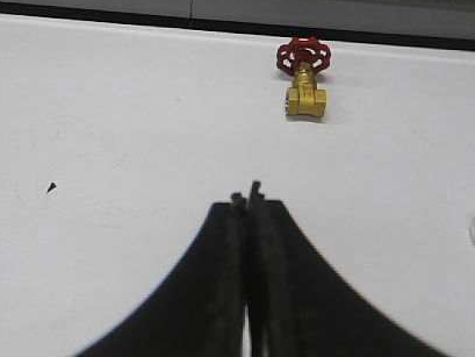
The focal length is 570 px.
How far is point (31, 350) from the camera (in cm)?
33.5
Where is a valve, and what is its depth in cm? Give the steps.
Pixel: (303, 57)
Edge pixels: (299, 114), (305, 38)
Apparent span = sqrt((305 - 299)**2 + (114 - 38)**2) = 76 px
Actual span ~ 7.3 cm
Distance = focal length * actual span / apparent span = 570 * 7.3 / 76 = 54.8 cm
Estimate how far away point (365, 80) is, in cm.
56.1
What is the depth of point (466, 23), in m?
0.598
